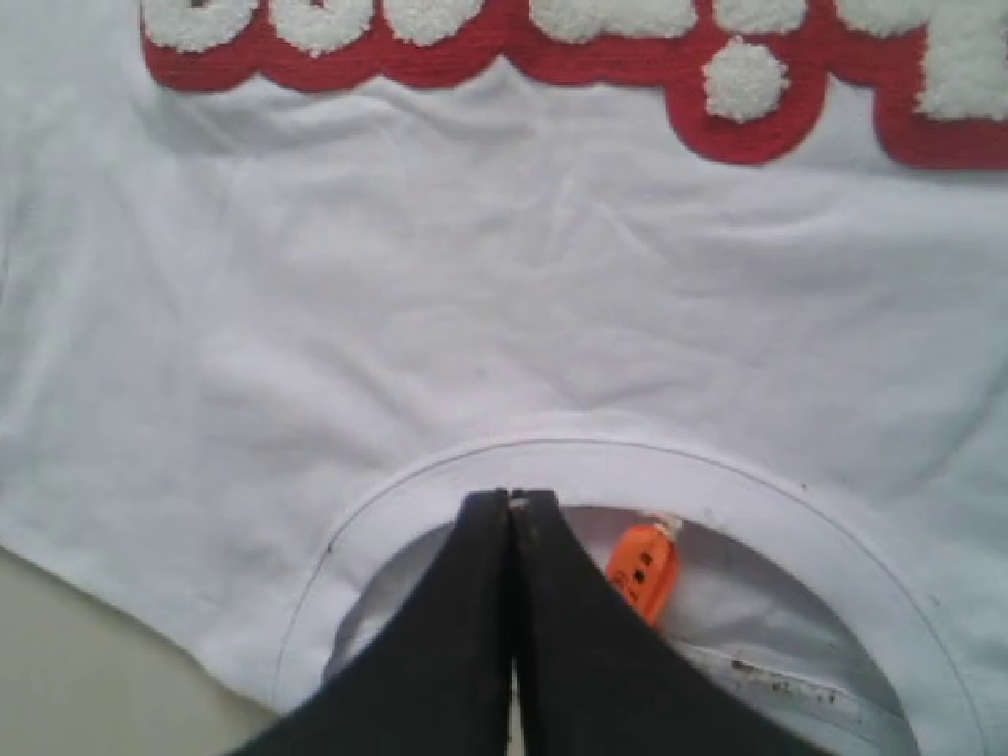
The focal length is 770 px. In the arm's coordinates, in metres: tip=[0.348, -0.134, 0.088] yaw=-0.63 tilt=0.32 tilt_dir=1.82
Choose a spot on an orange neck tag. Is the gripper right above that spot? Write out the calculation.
Orange neck tag: pixel (641, 570)
Going straight down, the gripper lands at: (597, 400)
Gap right in the picture ≈ 0.015 m
Gap up in the picture ≈ -0.037 m
Picture right, in the arm's axes = (cos(yaw), sin(yaw)) = (cos(-0.63), sin(-0.63)) = (0.808, -0.589)
Picture up, in the arm's axes = (-sin(yaw), cos(yaw)) = (0.589, 0.808)
Move = gap right × picture right + gap up × picture up = 0.015 × (0.808, -0.589) + (-0.037) × (0.589, 0.808) = (-0.010, -0.039) m
Target = tip + move = (0.348, -0.134) + (-0.010, -0.039) = (0.338, -0.173) m
Distance to move = √((-0.010)² + (-0.039)²) = 0.040 m
Lined up (within 0.02 m)? 0.040 ≥ 0.02, so no
